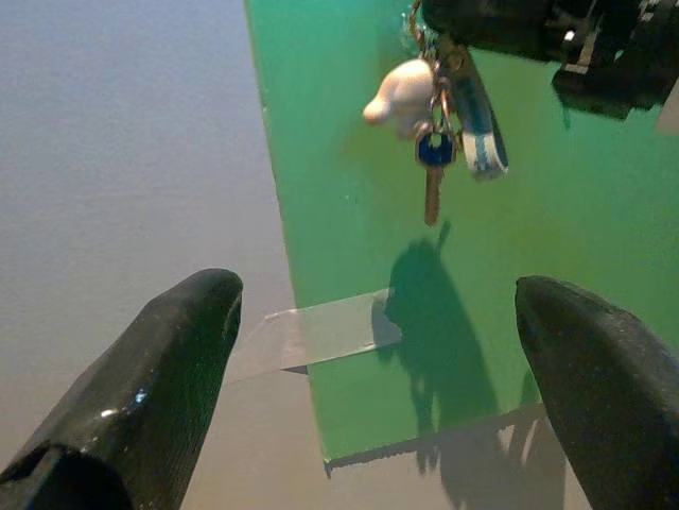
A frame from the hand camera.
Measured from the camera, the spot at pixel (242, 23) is 9.7 in away.
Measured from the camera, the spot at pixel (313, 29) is 9.9 in away.
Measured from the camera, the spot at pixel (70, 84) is 9.4 in away.
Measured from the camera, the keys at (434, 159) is 8.6 in away.
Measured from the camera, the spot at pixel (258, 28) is 9.8 in away.
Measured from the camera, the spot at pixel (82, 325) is 11.1 in away.
